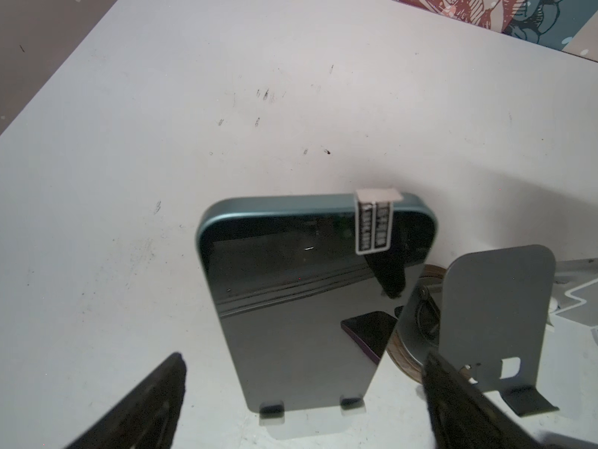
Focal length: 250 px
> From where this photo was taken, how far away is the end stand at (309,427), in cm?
It's roughly 19.3 cm from the lens.
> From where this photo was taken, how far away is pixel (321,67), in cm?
It's roughly 30.7 cm from the lens.
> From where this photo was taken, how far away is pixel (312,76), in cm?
It's roughly 30.2 cm from the lens.
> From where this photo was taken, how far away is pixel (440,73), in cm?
It's roughly 31.3 cm from the lens.
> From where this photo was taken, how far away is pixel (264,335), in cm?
It's roughly 10.2 cm from the lens.
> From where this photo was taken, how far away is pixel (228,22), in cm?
It's roughly 32.3 cm from the lens.
